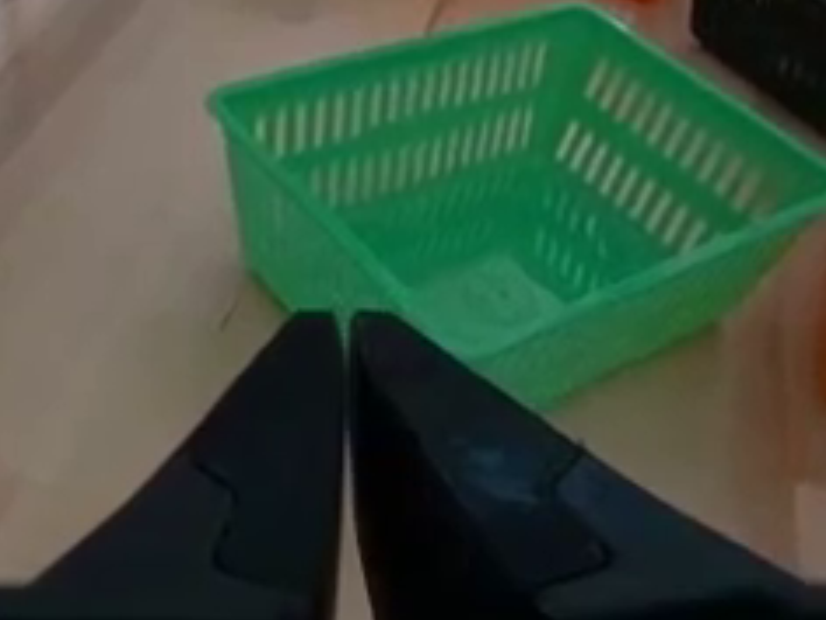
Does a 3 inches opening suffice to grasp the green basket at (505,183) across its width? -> no
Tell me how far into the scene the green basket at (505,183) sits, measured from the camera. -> approximately 15.6 inches
